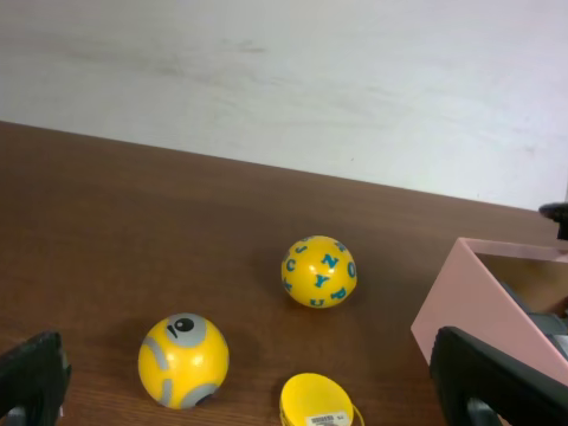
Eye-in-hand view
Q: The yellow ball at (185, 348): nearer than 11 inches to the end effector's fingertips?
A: yes
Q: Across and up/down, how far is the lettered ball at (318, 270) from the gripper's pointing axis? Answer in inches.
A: The in-plane displacement from the gripper axis to the lettered ball at (318, 270) amounts to 2.1 inches to the right and 4.3 inches down.
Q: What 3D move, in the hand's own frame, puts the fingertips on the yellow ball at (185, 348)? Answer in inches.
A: Using the gripper's own axes, the move from the fingertips to the yellow ball at (185, 348) is 1.6 inches to the left, 3.9 inches down and 3.9 inches forward.
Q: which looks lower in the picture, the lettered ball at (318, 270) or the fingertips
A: The fingertips are lower in the picture.
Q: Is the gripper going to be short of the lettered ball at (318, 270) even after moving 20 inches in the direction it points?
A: no
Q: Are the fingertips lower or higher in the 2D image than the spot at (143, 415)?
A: The fingertips are higher in the 2D image.
